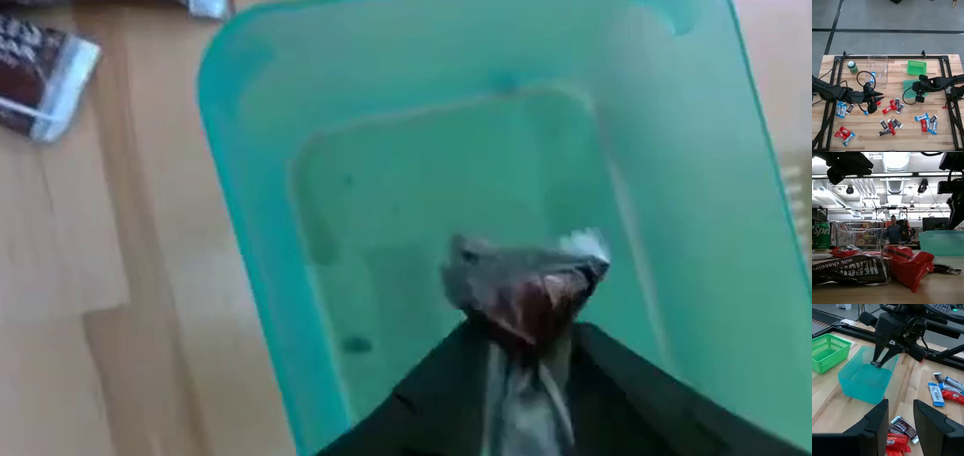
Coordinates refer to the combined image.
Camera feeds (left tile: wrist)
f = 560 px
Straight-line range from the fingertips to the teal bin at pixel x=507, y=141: 3.9 in.
